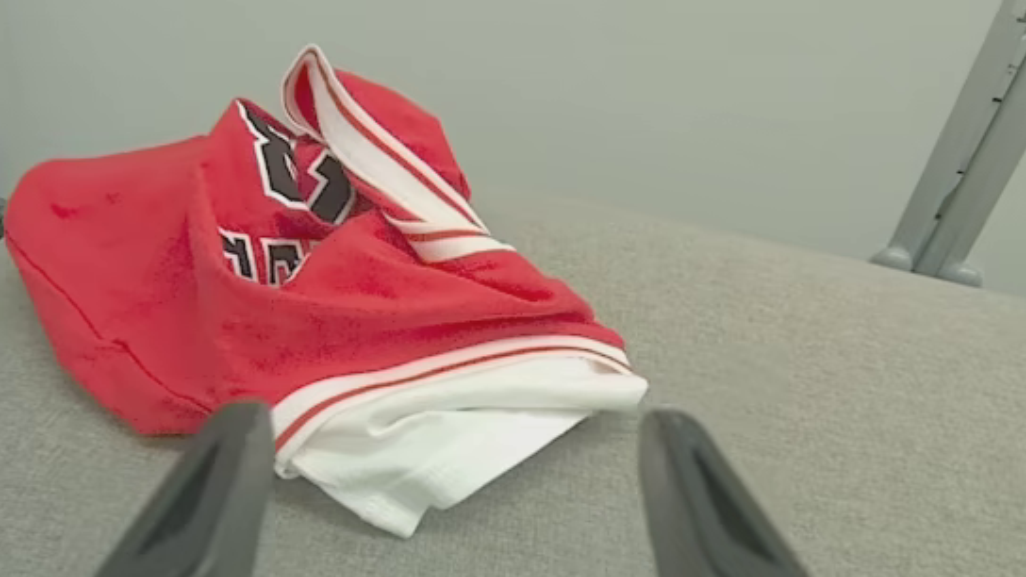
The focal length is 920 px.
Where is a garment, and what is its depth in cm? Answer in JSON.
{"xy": [338, 308], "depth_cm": 31.8}
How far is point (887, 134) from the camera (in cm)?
85.2
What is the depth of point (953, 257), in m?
0.908
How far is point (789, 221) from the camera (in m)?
0.914
